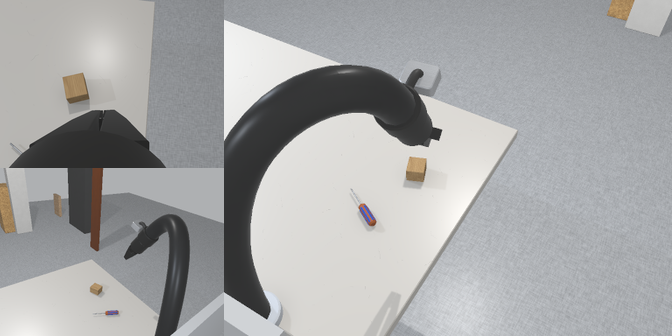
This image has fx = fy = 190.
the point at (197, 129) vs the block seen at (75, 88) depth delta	74.9 cm.
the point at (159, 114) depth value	116.0 cm.
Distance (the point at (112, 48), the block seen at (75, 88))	14.1 cm.
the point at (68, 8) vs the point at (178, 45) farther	The point at (178, 45).
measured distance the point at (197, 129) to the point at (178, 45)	60.1 cm.
